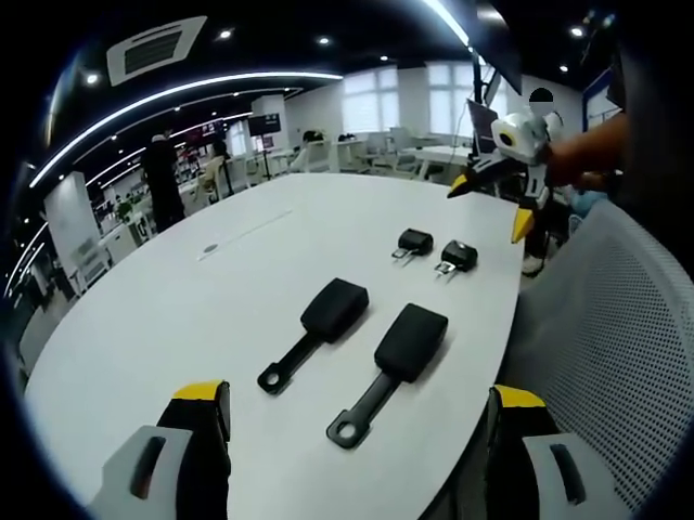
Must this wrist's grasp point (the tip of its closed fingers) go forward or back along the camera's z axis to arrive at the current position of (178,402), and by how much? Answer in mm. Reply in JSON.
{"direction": "back", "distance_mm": 53}

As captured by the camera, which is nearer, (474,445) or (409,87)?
(474,445)

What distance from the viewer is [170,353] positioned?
232mm

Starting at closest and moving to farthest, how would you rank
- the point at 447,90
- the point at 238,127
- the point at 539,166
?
the point at 539,166, the point at 447,90, the point at 238,127

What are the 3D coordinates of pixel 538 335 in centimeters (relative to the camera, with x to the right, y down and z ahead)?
(21.0, 6.9, 20.2)

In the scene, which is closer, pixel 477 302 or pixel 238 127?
pixel 477 302

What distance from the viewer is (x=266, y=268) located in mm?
374

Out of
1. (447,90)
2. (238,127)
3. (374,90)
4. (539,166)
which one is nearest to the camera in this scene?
(539,166)

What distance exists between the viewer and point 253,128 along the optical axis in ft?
7.376

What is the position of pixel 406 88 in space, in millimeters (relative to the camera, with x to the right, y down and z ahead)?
(945, -3706, 3363)

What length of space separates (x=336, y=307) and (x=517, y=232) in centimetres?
23.9

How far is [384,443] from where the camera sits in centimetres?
15.7

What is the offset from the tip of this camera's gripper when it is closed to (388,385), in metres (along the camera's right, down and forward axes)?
(0.025, 0.043, 0.082)

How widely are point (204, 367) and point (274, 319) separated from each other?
0.378 ft

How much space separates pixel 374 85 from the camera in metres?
3.635

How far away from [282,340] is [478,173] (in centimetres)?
35.8

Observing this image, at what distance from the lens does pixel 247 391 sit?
0.200 metres

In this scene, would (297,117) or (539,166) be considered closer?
(539,166)

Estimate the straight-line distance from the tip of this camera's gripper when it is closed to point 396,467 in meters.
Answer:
0.103

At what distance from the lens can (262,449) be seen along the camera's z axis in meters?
0.151

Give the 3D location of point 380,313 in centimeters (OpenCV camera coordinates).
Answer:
(2.7, 4.6, 27.7)

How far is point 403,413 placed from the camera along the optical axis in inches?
6.99

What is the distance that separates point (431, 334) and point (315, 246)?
277 mm

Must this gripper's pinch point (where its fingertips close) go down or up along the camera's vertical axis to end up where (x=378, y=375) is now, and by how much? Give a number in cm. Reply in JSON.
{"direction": "down", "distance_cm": 3.7}

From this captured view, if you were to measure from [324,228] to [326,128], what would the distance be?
18.596ft

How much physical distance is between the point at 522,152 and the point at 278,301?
0.401 metres

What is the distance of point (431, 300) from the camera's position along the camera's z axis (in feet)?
0.943
